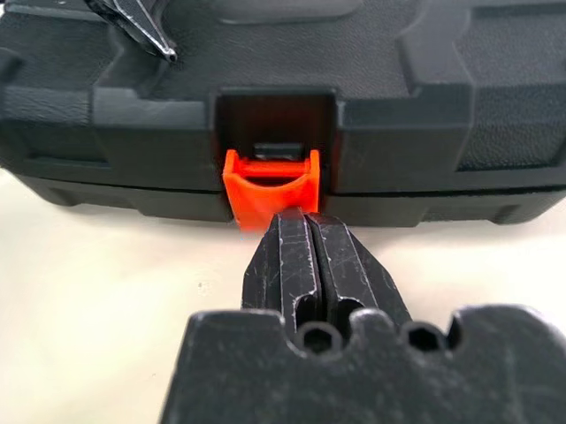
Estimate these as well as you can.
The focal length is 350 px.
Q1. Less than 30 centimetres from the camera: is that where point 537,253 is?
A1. Yes.

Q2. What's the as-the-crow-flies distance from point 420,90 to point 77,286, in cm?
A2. 13.8

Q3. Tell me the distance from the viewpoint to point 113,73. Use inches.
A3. 4.2

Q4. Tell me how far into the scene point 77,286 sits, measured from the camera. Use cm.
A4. 13.3

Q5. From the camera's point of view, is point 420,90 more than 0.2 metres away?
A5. No.

